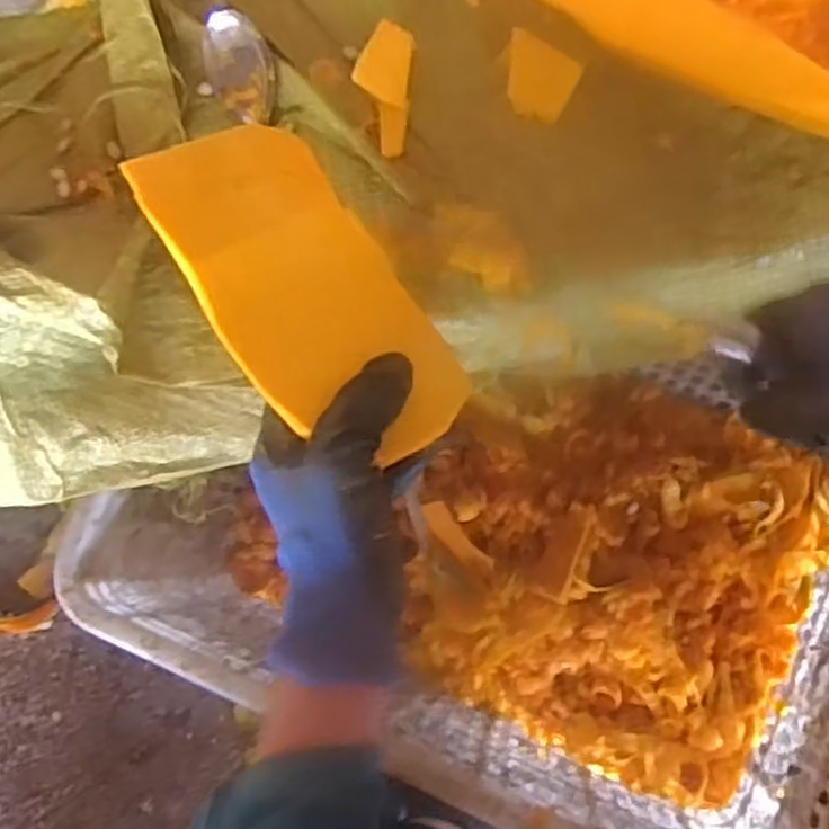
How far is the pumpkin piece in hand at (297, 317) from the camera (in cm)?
41.0
